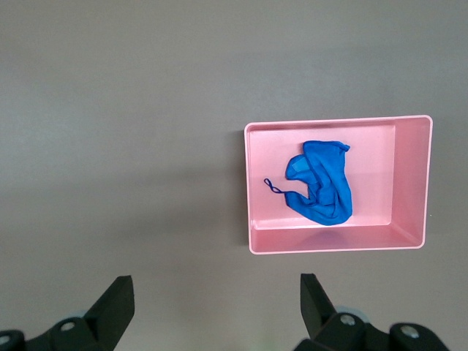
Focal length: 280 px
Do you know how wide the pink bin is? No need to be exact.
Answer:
13 inches
